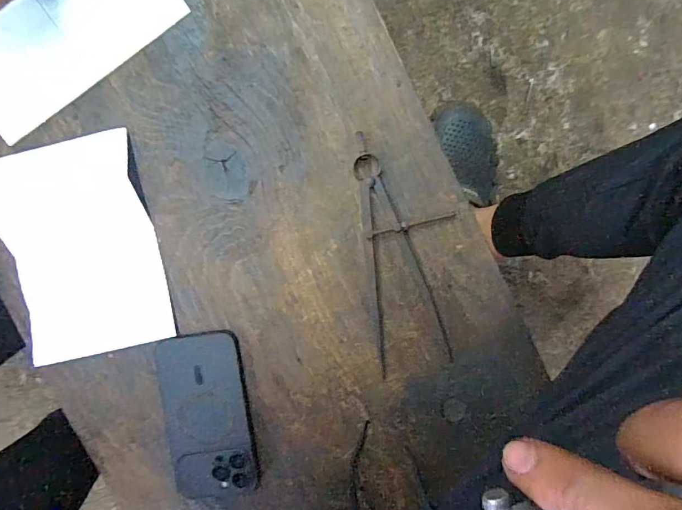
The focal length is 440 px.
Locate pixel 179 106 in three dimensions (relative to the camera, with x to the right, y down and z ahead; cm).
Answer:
(-15.7, -14.5, 43.5)

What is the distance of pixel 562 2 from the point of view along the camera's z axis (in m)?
0.705

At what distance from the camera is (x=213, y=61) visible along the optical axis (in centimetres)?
43.0

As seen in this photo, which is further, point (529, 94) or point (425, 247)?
point (529, 94)

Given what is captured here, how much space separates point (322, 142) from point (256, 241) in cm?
11.7

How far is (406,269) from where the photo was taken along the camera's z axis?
16.88 inches

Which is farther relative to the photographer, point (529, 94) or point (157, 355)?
point (529, 94)

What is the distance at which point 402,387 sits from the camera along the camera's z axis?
0.435 meters

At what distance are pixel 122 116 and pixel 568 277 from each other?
673mm

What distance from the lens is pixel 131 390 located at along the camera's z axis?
456mm

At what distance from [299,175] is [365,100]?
9.6 centimetres

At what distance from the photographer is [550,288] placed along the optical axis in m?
0.720

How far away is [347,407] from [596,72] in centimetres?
66.2

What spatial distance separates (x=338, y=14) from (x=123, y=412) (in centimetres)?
45.3

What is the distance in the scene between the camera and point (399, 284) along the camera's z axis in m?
0.430

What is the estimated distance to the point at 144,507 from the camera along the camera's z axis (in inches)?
18.16

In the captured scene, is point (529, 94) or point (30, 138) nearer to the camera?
point (30, 138)

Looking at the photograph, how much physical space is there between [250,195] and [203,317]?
13.2 centimetres

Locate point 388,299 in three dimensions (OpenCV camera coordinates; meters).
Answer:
(0.047, 0.044, 0.429)

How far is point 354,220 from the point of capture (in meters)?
0.431

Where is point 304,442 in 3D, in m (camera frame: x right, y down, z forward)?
(-0.037, 0.192, 0.446)
